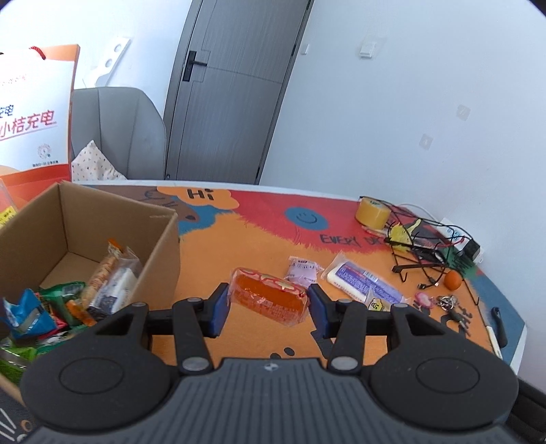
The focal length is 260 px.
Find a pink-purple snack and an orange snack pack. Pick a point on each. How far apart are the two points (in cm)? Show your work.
Pink-purple snack: pixel (304, 271), depth ≈ 33.4 cm
Orange snack pack: pixel (268, 296), depth ≈ 13.4 cm
Gap across the image ≈ 5.0 cm
Depth gap = 33.4 − 13.4 = 20.0 cm
Total distance = √(gap across the image² + depth gap²) = √(5.0² + 20.0²) = 20.6 cm
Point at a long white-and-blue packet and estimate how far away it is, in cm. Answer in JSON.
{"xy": [363, 282], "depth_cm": 33.9}
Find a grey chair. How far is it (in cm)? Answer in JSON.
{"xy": [119, 130], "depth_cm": 73.7}
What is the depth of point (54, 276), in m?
0.210
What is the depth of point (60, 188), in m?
0.208
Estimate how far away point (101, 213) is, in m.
0.224
